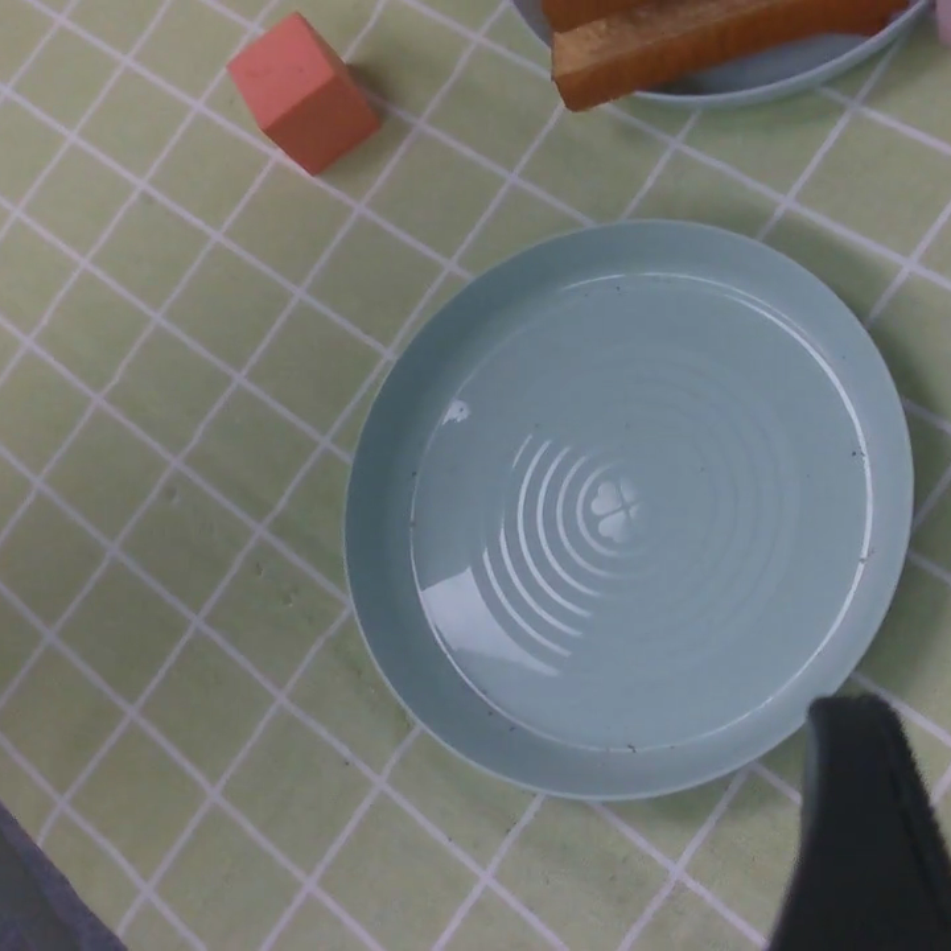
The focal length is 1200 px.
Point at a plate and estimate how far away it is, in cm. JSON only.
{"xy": [630, 480], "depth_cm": 39.5}
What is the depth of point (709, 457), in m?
0.39
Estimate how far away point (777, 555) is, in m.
0.37
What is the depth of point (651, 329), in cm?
40.5
